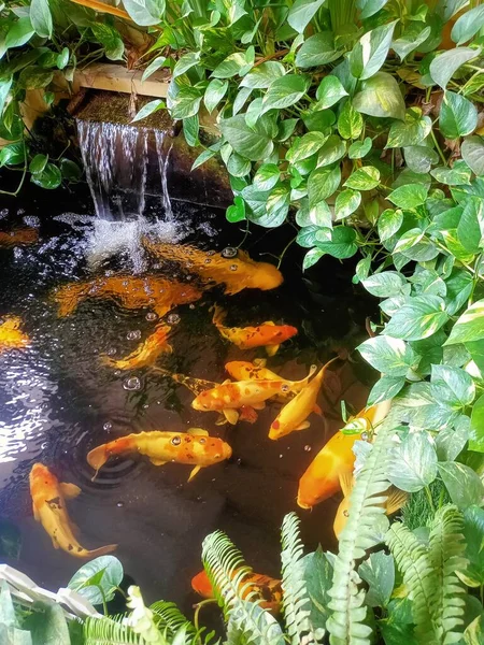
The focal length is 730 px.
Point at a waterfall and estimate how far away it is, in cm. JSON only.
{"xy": [114, 167], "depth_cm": 242.8}
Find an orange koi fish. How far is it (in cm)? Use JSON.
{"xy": [128, 294], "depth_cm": 216.5}
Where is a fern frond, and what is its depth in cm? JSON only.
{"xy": [446, 573], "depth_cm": 104.6}
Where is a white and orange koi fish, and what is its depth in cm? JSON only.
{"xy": [166, 448], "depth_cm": 174.6}
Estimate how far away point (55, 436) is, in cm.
180.5
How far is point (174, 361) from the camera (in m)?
1.96
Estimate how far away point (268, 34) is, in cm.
171.5
